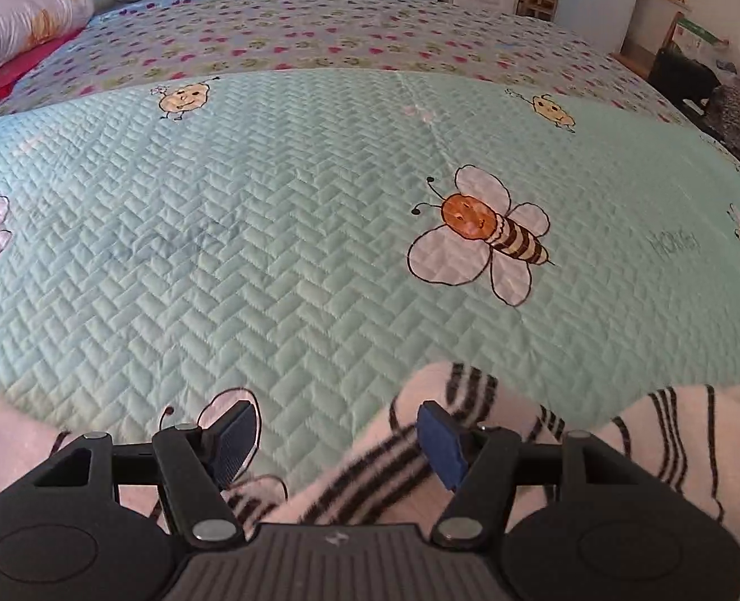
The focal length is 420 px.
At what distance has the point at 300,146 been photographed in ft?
1.384

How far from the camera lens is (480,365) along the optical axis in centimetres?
28.4

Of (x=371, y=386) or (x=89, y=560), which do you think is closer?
(x=89, y=560)

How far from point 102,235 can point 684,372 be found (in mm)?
538

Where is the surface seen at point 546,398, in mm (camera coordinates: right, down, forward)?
(126, 69, 272)

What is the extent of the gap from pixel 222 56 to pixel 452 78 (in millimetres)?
386

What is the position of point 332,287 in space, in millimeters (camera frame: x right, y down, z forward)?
(-28, -10, 312)

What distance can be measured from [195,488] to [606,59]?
1.339 metres

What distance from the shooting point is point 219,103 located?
1.547 ft

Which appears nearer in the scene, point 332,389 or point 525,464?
point 525,464

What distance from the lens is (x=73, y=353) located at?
251 millimetres

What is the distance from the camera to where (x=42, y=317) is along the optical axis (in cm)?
26.1

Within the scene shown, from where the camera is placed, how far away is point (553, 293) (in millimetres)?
330

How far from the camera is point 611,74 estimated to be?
81.7cm

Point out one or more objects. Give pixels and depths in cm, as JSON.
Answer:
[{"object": "heart-print sheet", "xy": [314, 40], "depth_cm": 65.3}]

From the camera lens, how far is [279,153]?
41.1cm

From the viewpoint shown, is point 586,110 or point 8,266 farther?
point 586,110

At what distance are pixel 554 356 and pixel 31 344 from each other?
40.6 cm
